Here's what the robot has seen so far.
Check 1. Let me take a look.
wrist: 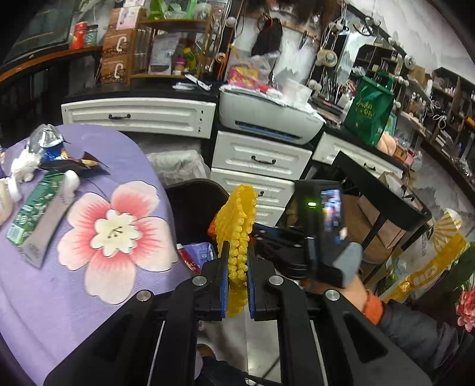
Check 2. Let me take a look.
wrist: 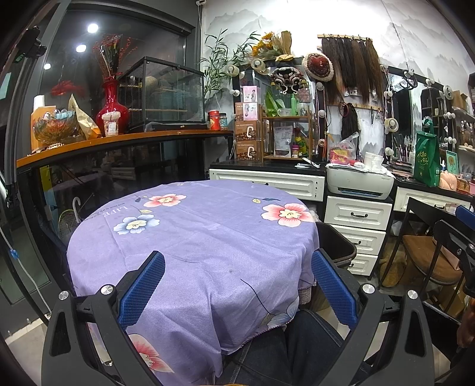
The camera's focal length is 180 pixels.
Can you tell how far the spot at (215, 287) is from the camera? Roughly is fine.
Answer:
The z-distance from the camera to the spot at (215, 287) is 10 in.
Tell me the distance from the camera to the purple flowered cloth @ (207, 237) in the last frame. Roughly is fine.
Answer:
The camera depth at the purple flowered cloth @ (207, 237) in the last frame is 15 in.
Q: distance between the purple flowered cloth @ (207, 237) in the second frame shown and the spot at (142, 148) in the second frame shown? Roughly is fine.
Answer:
The segment joining the purple flowered cloth @ (207, 237) in the second frame shown and the spot at (142, 148) in the second frame shown has a length of 77 in.
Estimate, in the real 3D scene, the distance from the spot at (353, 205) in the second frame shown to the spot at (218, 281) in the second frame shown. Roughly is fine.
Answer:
The estimated distance from the spot at (218, 281) in the second frame shown to the spot at (353, 205) in the second frame shown is 38 in.
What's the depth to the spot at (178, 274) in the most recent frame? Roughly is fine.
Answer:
The distance from the camera to the spot at (178, 274) in the most recent frame comes out to 11 in.
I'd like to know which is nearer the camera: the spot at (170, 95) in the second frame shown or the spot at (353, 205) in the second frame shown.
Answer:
Comparing the spot at (170, 95) in the second frame shown with the spot at (353, 205) in the second frame shown, the nearer to the camera is the spot at (353, 205) in the second frame shown.
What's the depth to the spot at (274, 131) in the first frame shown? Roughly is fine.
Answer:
The spot at (274, 131) in the first frame shown is at a depth of 27 in.
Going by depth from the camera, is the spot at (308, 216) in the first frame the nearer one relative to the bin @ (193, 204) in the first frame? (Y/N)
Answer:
Y
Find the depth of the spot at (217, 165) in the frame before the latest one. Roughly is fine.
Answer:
The camera is separated from the spot at (217, 165) in the frame before the latest one by 31 in.
